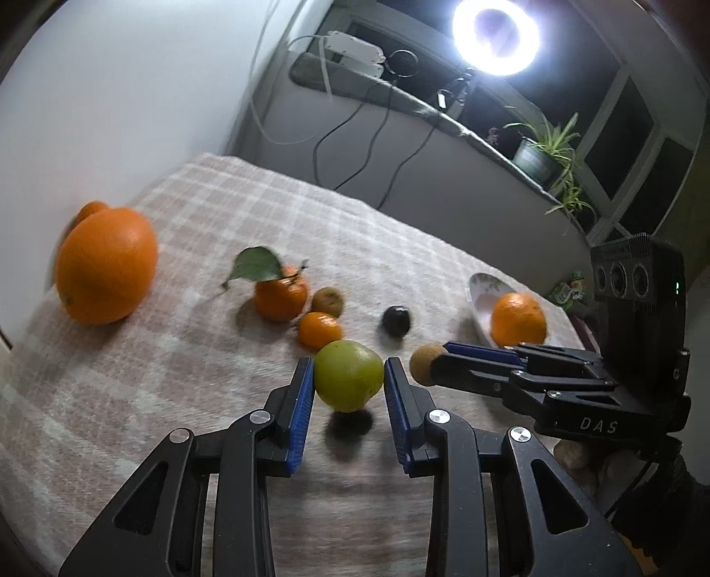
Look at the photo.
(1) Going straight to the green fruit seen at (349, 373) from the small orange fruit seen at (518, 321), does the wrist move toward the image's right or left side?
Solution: Left
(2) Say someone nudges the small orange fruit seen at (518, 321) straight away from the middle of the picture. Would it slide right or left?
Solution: Right
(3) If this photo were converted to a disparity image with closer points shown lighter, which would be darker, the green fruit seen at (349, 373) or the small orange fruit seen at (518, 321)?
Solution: The small orange fruit
